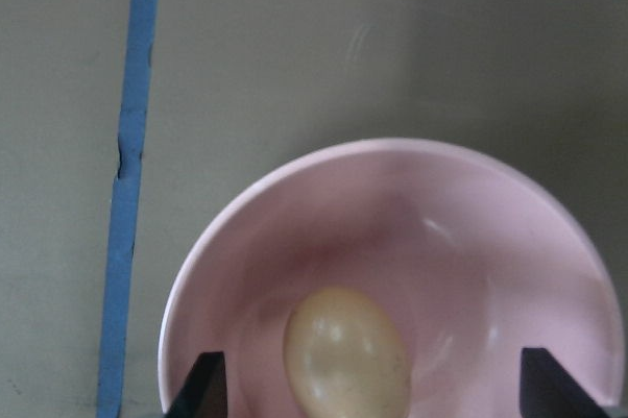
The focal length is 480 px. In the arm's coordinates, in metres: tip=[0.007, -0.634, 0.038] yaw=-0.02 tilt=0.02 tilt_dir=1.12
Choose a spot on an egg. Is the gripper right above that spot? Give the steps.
Egg: pixel (345, 355)
Spot straight below the gripper: (367, 354)
Error right in the image ≈ -0.007 m
Error up in the image ≈ -0.001 m
Image right, in the arm's axes = (cos(yaw), sin(yaw)) = (cos(-0.02), sin(-0.02)) = (1.000, -0.020)
Image up, in the arm's axes = (-sin(yaw), cos(yaw)) = (0.020, 1.000)
Move = error right × image right + error up × image up = -0.007 × (1.000, -0.020) + (-0.001) × (0.020, 1.000) = (-0.007, -0.001) m
New position = tip + move = (0.007, -0.634) + (-0.007, -0.001) = (0.000, -0.635) m
Distance to move = √((-0.007)² + (-0.001)²) = 0.007 m
Lined up (within 0.02 m)? 0.007 < 0.02, so yes
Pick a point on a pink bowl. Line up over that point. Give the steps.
Pink bowl: pixel (482, 270)
Spot straight below the gripper: (367, 354)
Error right in the image ≈ 0.045 m
Error up in the image ≈ 0.024 m
Image right, in the arm's axes = (cos(yaw), sin(yaw)) = (cos(-0.02), sin(-0.02)) = (1.000, -0.020)
Image up, in the arm's axes = (-sin(yaw), cos(yaw)) = (0.020, 1.000)
Move = error right × image right + error up × image up = 0.045 × (1.000, -0.020) + 0.024 × (0.020, 1.000) = (0.045, 0.023) m
New position = tip + move = (0.007, -0.634) + (0.045, 0.023) = (0.052, -0.611) m
Distance to move = √(0.045² + 0.023²) = 0.051 m
Lined up already (within 0.02 m)? 0.051 ≥ 0.02, so no
